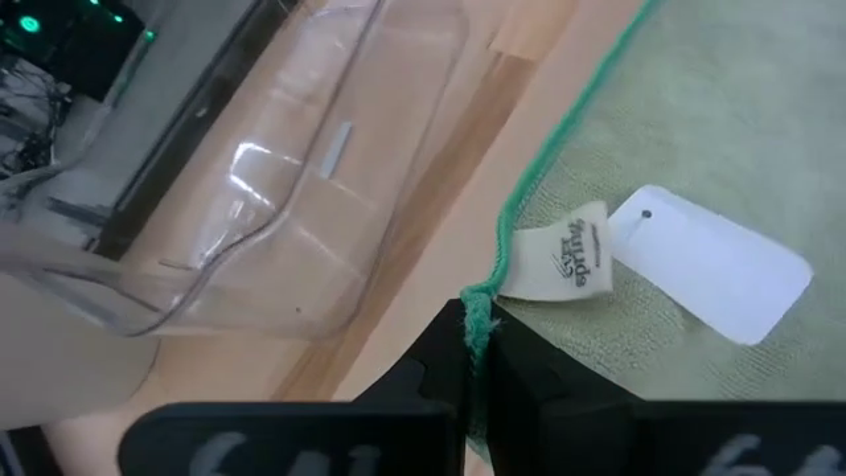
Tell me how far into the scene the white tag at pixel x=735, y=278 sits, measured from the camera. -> Estimated at 170 mm.
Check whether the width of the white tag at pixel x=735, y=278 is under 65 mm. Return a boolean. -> True
